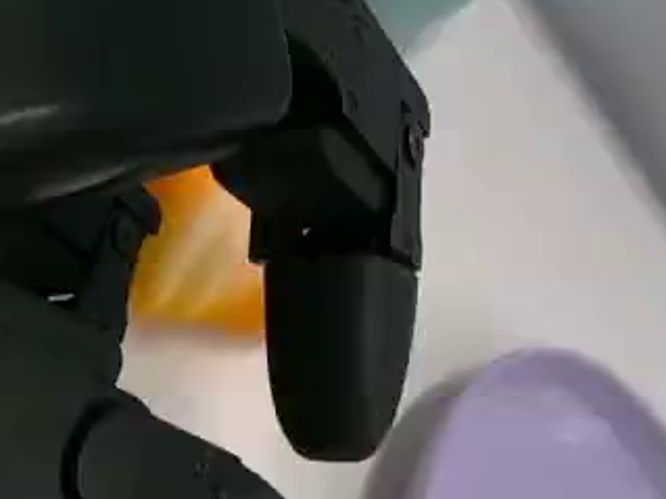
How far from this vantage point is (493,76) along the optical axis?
0.409 m

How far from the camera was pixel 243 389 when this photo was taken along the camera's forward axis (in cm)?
23.1

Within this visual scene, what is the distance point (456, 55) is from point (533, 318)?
13.0 cm

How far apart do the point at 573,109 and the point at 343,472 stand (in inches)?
11.23

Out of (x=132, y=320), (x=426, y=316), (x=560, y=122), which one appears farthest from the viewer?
(x=560, y=122)

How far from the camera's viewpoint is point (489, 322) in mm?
324

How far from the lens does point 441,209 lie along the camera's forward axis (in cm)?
33.4

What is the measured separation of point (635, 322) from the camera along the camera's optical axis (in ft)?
1.332

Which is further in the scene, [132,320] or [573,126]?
[573,126]

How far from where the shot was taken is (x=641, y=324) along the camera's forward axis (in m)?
0.410

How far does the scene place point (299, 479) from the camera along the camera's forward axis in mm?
231

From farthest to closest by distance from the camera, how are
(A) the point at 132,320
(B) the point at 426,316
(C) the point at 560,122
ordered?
(C) the point at 560,122, (B) the point at 426,316, (A) the point at 132,320

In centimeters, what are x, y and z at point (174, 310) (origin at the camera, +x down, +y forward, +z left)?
(1.6, 21.4, 4.2)

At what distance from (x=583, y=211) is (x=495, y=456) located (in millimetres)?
173

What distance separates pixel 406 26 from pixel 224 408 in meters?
0.173

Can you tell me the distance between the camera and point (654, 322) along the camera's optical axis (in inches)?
16.54

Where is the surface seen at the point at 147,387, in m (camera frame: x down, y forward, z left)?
(0.036, 0.210, 0.048)

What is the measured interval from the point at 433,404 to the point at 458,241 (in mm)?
76

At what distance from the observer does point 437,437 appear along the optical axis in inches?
9.60

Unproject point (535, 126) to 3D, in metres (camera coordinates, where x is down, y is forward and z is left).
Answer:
(-0.060, 0.417, -0.099)

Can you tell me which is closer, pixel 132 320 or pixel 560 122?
pixel 132 320

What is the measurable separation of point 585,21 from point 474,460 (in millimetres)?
314
